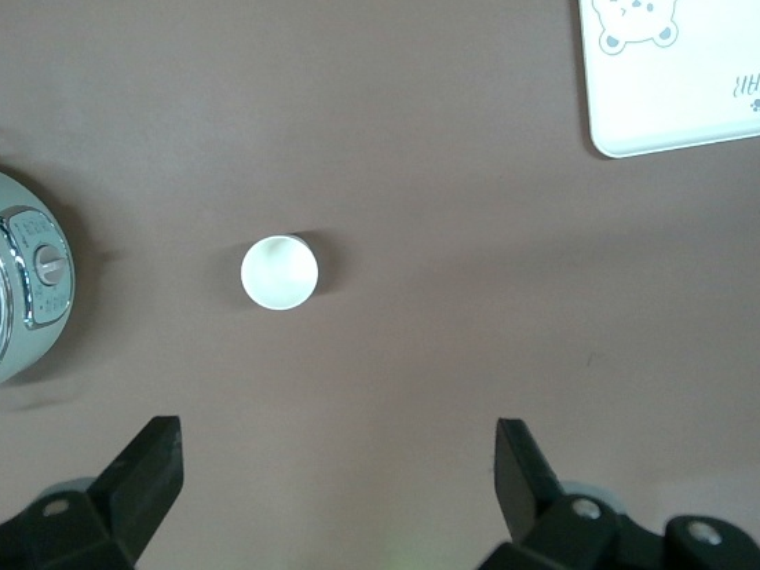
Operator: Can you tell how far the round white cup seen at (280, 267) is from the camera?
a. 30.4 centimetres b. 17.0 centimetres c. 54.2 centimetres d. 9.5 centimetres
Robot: c
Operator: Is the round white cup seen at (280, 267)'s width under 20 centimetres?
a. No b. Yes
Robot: b
